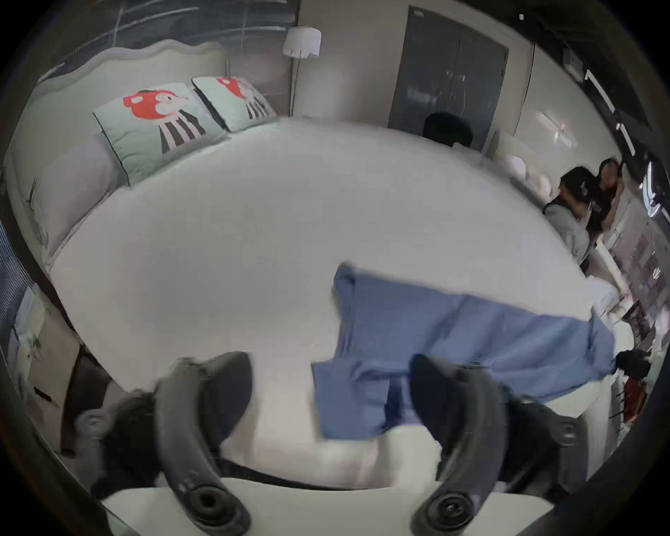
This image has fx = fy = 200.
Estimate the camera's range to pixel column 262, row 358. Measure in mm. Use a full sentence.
The camera's distance to pixel column 262, row 358 comes out to 145 mm.
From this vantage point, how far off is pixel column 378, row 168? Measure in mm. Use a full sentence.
The camera's distance to pixel column 378, row 168 comes out to 448 mm.
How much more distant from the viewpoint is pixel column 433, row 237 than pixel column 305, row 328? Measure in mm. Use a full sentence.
Pixel column 433, row 237 sits deeper in the scene than pixel column 305, row 328, by 113 mm.
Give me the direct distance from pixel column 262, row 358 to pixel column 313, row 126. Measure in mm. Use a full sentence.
A string stretched from pixel column 262, row 358 to pixel column 313, row 126 would measure 996 mm.
